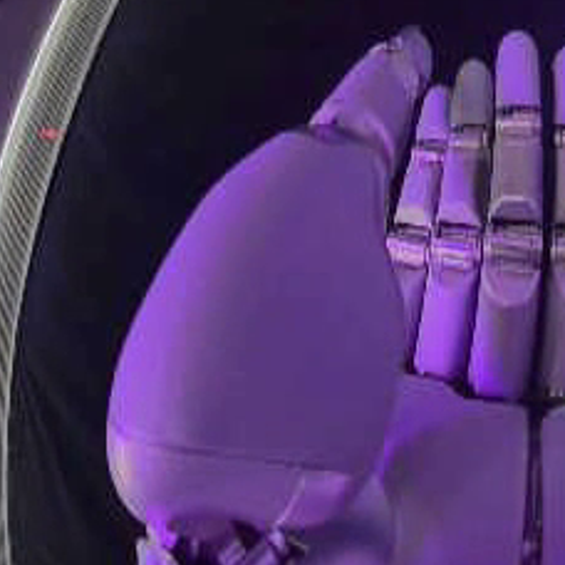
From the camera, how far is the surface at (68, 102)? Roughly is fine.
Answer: 1132mm
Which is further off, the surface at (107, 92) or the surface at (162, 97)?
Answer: the surface at (107, 92)
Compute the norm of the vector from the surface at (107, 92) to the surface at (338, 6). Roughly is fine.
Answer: 859mm
